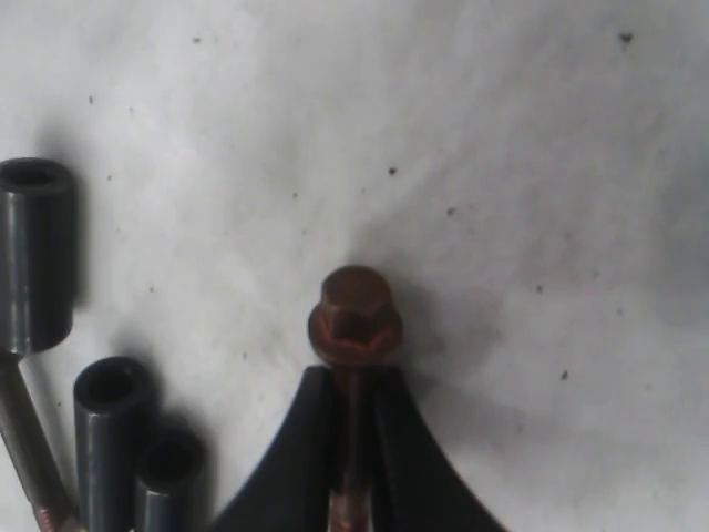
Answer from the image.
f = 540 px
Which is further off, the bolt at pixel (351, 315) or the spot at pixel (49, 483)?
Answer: The spot at pixel (49, 483).
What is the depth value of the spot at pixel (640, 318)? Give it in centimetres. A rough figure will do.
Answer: About 10 cm.
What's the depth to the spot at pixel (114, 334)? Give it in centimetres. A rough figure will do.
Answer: About 13 cm.
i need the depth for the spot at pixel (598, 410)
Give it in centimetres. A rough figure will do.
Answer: About 10 cm.
